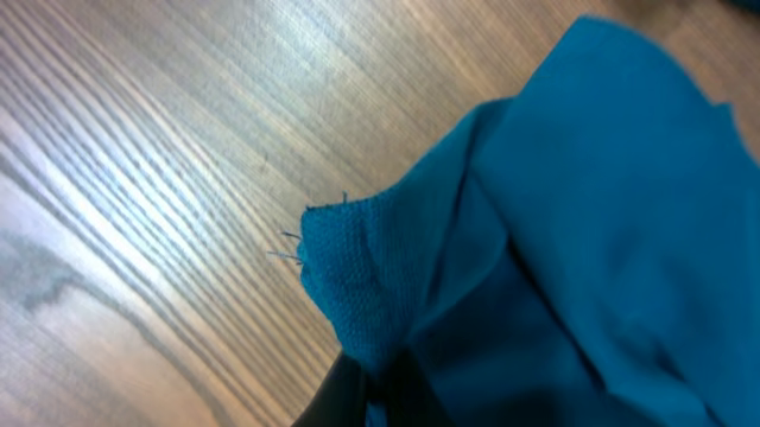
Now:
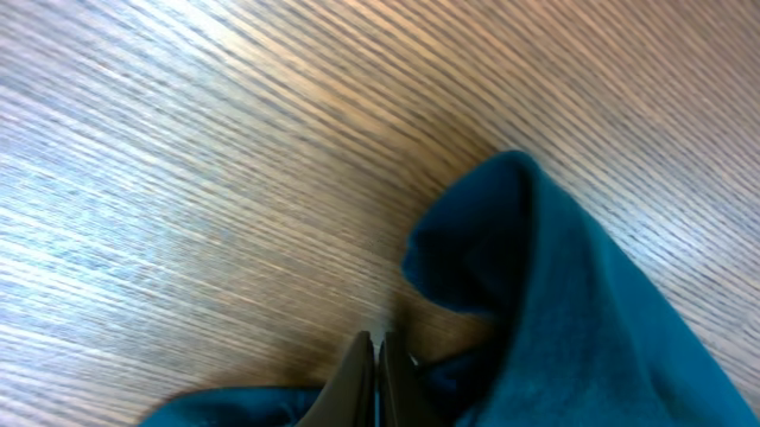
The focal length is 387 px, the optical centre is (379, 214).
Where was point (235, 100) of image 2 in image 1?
[453, 99]
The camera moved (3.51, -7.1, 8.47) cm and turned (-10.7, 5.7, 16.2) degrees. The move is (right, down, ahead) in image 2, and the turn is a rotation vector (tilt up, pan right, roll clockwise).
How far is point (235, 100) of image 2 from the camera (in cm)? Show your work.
Same point in image 1: (453, 99)
Lens distortion: small
Corrected for the turn = (453, 99) rotated by (10.7, -5.7, -16.2) degrees = (371, 5)
Shift in x = 371 - 235 = 136 px
Pixels from centre = 371 - 379 = -8 px
Depth = (focal length × move right - pixels from centre × move ahead) / shift = (387 × 3.51 - (-8) × 8.47) / 136 = (1358.37 - (-67.76)) / 136 = 1426.13 / 136 = 10.5 cm
